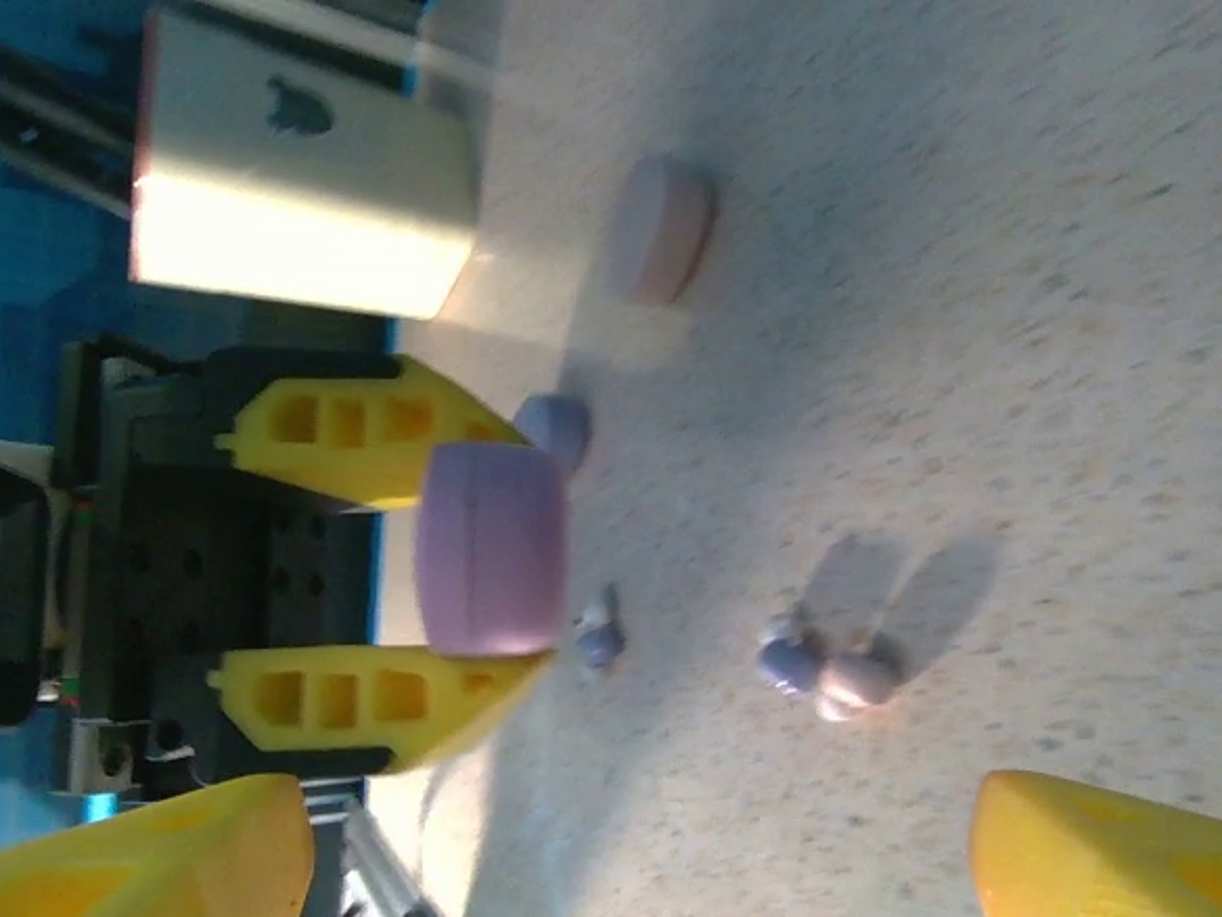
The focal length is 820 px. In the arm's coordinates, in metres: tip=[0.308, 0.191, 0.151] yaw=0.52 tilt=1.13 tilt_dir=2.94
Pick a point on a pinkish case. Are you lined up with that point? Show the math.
Pinkish case: pixel (662, 227)
Spot straight below the gripper: (1219, 741)
Error right in the picture: about -0.157 m
Error up in the picture: about 0.183 m
Picture right, in the arm's axes = (cos(yaw), sin(yaw)) = (cos(0.52), sin(0.52)) = (0.868, 0.497)
Picture up, in the arm's axes = (-sin(yaw), cos(yaw)) = (-0.497, 0.868)
Move = error right * picture right + error up * picture up = -0.157 * (0.868, 0.497) + 0.183 * (-0.497, 0.868) = (-0.227, 0.081) m
Goal = tip + move = (0.308, 0.191) + (-0.227, 0.081) = (0.081, 0.272) m
Distance to move = sqrt((-0.227)^2 + 0.081^2) = 0.241 m
Lined up (within 0.02 m)? 0.241 >= 0.02, so no
